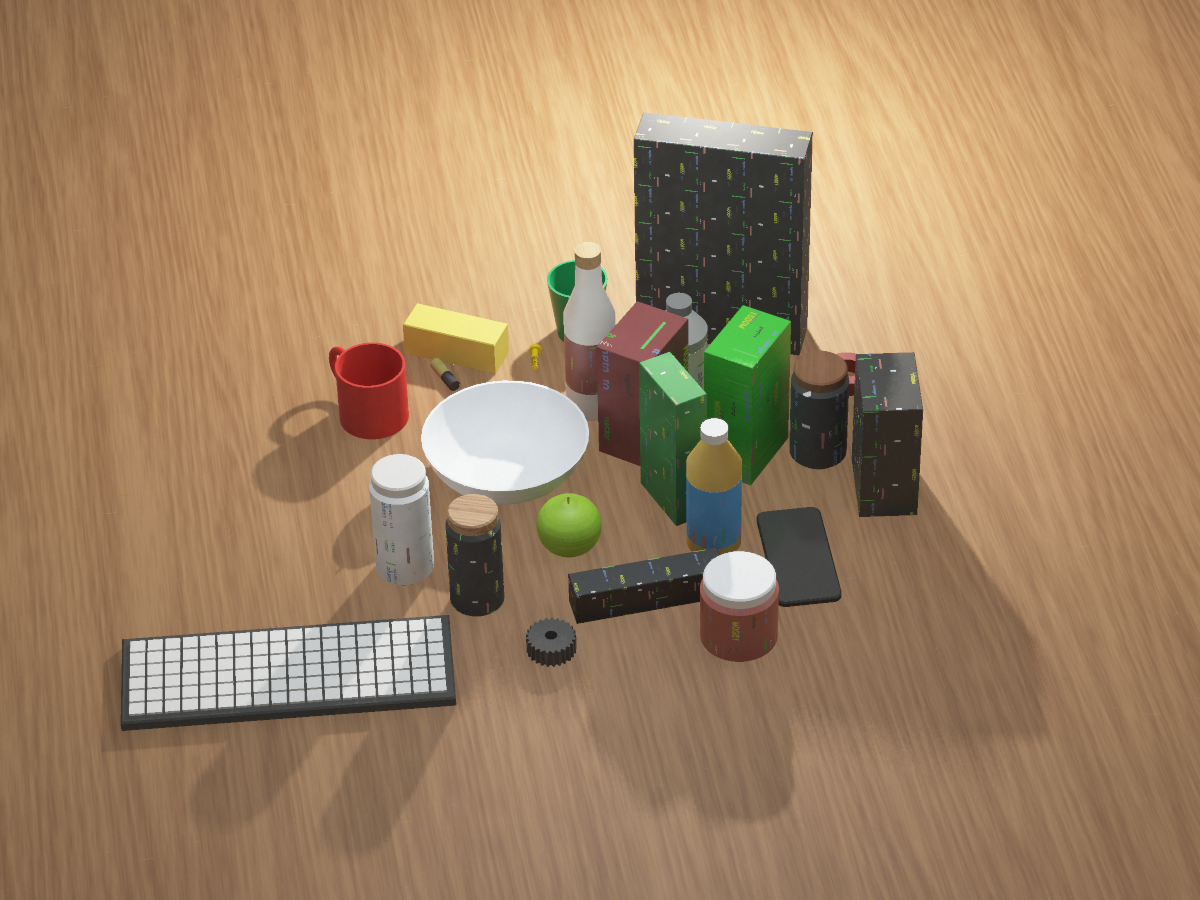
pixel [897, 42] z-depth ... 465 cm.
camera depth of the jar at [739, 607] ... 373 cm.
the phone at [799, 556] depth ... 389 cm.
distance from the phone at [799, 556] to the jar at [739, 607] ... 19 cm.
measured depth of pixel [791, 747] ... 369 cm.
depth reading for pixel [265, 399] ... 413 cm.
